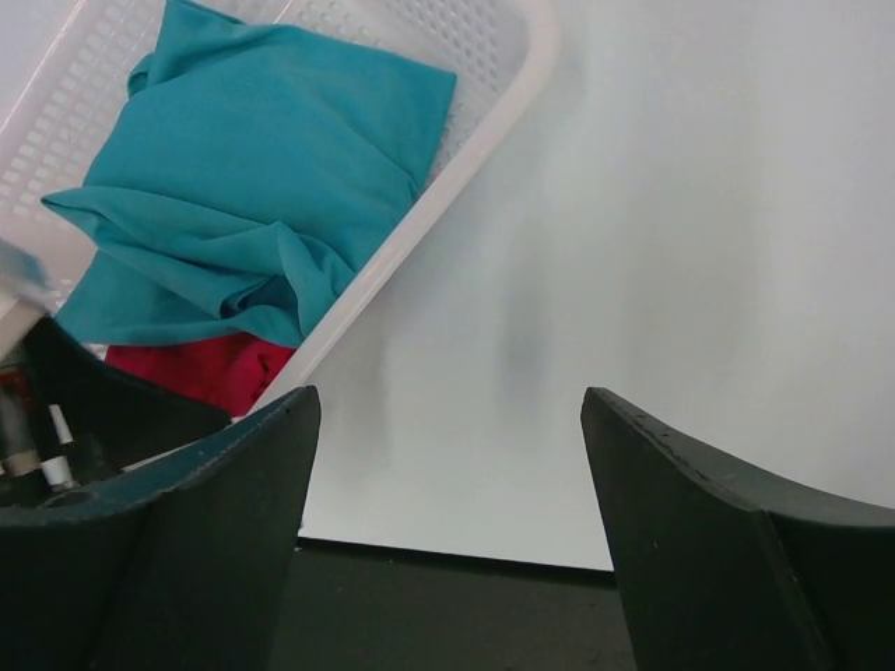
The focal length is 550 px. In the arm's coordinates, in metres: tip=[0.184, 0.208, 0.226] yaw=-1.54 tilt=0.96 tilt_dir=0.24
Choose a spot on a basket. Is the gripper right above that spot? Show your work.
Basket: pixel (498, 42)
Going straight down, the gripper lands at: (550, 378)
Gap right in the image: about -0.026 m
Gap up in the image: about 0.215 m
Image right, in the arm's axes = (cos(yaw), sin(yaw)) = (cos(-1.54), sin(-1.54)) = (0.031, -1.000)
Image up, in the arm's axes = (-sin(yaw), cos(yaw)) = (1.000, 0.031)
Move = gap right * image right + gap up * image up = -0.026 * (0.031, -1.000) + 0.215 * (1.000, 0.031) = (0.214, 0.033) m
Goal = tip + move = (0.184, 0.208) + (0.214, 0.033) = (0.398, 0.241) m
Length of the move = sqrt(0.214^2 + 0.033^2) = 0.217 m
Lined up (within 0.02 m)? 0.217 >= 0.02, so no
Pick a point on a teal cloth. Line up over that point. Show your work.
Teal cloth: pixel (269, 153)
Going straight down, the gripper lands at: (550, 378)
Gap right in the image: about -0.154 m
Gap up in the image: about 0.137 m
Image right, in the arm's axes = (cos(yaw), sin(yaw)) = (cos(-1.54), sin(-1.54)) = (0.031, -1.000)
Image up, in the arm's axes = (-sin(yaw), cos(yaw)) = (1.000, 0.031)
Move = gap right * image right + gap up * image up = -0.154 * (0.031, -1.000) + 0.137 * (1.000, 0.031) = (0.132, 0.158) m
Goal = tip + move = (0.184, 0.208) + (0.132, 0.158) = (0.316, 0.366) m
Length of the move = sqrt(0.132^2 + 0.158^2) = 0.206 m
Lined up before the move (within 0.02 m)? 0.206 >= 0.02, so no
